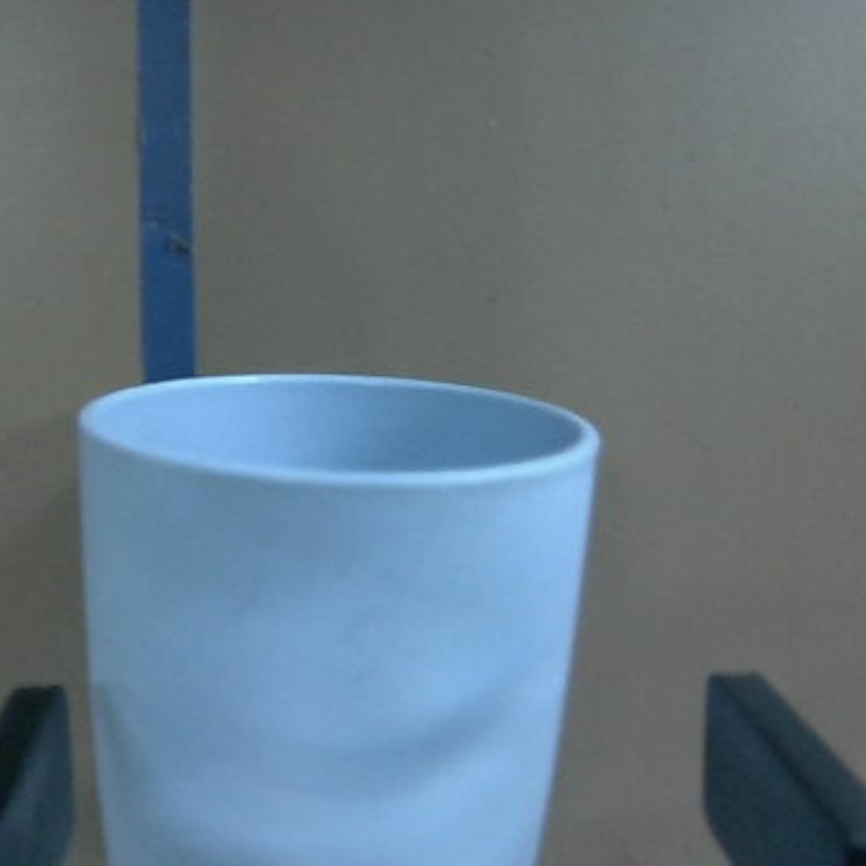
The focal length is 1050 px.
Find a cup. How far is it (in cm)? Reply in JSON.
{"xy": [334, 562], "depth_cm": 13.1}
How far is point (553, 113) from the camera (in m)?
0.214
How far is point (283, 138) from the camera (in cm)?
20.6
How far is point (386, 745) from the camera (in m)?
0.137
